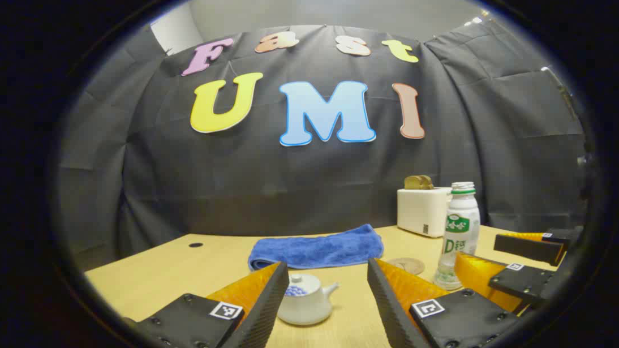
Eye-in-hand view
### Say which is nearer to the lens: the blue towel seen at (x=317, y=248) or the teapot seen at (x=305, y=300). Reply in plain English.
The teapot is closest.

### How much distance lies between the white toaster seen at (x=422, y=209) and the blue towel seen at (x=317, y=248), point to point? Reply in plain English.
I'd say 36.1 centimeters.

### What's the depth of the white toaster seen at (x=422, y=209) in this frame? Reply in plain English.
The white toaster seen at (x=422, y=209) sits about 48.2 centimeters away.

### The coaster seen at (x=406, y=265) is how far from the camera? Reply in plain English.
Estimated at 30.2 centimeters.

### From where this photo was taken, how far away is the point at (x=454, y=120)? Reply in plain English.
Roughly 65.7 centimeters.

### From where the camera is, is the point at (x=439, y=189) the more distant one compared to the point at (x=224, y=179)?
no

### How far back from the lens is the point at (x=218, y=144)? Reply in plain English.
About 71.0 centimeters.

